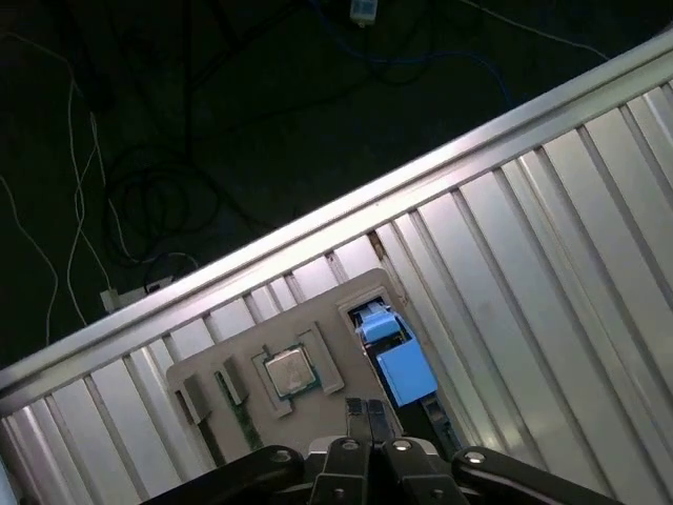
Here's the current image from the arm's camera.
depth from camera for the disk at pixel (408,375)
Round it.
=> 0.19 m
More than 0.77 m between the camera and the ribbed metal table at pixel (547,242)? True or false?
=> false
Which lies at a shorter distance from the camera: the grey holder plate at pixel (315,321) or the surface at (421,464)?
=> the surface at (421,464)
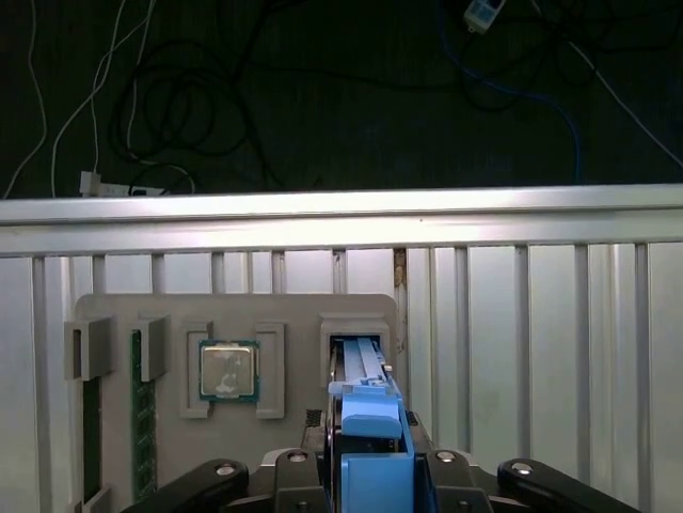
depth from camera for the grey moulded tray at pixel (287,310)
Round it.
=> 0.27 m
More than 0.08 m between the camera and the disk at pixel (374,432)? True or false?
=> true
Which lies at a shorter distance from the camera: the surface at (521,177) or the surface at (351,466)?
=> the surface at (351,466)
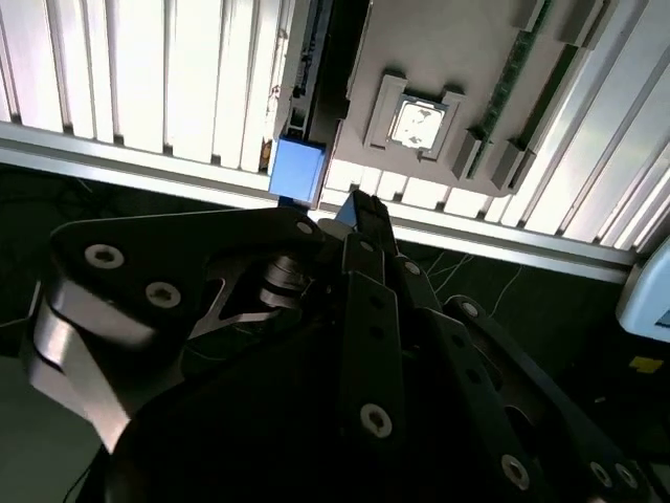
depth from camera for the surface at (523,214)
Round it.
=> 0.38 m
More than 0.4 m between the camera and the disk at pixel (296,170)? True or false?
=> false
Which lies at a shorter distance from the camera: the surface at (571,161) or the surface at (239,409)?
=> the surface at (239,409)
